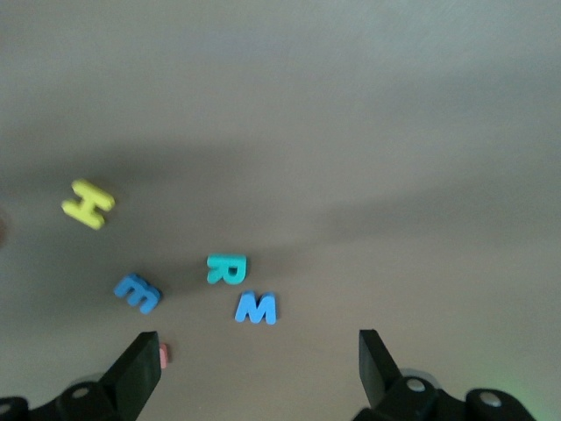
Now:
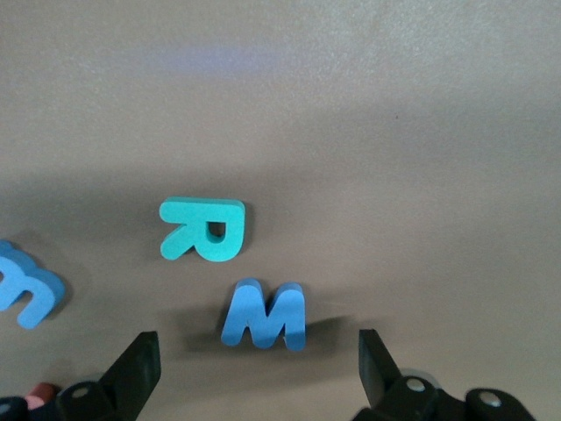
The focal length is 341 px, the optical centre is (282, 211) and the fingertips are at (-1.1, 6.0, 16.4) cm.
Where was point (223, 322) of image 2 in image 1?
[236, 310]
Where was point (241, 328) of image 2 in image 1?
[244, 313]
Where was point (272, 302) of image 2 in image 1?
[259, 302]
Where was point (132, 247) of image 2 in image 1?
[193, 277]
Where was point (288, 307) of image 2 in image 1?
[267, 304]
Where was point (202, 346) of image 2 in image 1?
[225, 322]
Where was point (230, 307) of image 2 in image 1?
[239, 304]
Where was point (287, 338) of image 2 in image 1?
[267, 318]
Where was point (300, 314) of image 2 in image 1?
[273, 307]
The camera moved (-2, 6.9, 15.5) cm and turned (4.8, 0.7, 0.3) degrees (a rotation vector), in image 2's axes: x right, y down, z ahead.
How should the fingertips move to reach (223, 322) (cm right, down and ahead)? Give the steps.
Match in image 1: (236, 310)
Lens distortion: small
Corrected for the turn = (236, 310) rotated by (-4.8, -0.7, -0.3) degrees = (231, 342)
Disparity in y = 342 - 322 = 20 px
Pixels from centre = 342 - 211 = 131 px
Depth = (focal length × move down - pixels from centre × move ahead) / disparity = (341 × 6.9 - 131 × 15.5) / 20 = (2352.9 - 2030.5) / 20 = 322.4 / 20 = 16.1 cm
Right of the camera = (x - centre x) × depth / focal length = (223 - 282) × 16.1 / 341 = -2.8 cm
Down from the camera = (y - centre y) × depth / focal length = (322 - 211) × 16.1 / 341 = 5.2 cm
From the fingertips = (right, down, depth) - fingertips = (-2.8, 5.2, 16.1) - (-1.1, 6.0, 16.4) = (-1.7, -0.8, -0.3) cm
Between the fingers? yes
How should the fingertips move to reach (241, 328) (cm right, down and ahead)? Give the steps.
Match in image 1: (244, 313)
Lens distortion: small
Corrected for the turn = (244, 313) rotated by (-4.8, -0.7, -0.3) degrees = (239, 345)
Disparity in y = 345 - 328 = 17 px
Pixels from centre = 345 - 211 = 134 px
Depth = (focal length × move down - pixels from centre × move ahead) / disparity = (341 × 6.9 - 134 × 15.5) / 17 = (2352.9 - 2077) / 17 = 275.9 / 17 = 16.2 cm
Right of the camera = (x - centre x) × depth / focal length = (241 - 282) × 16.2 / 341 = -1.9 cm
Down from the camera = (y - centre y) × depth / focal length = (328 - 211) × 16.2 / 341 = 5.6 cm
From the fingertips = (right, down, depth) - fingertips = (-1.9, 5.6, 16.2) - (-1.1, 6.0, 16.4) = (-0.8, -0.4, -0.2) cm
Between the fingers? yes
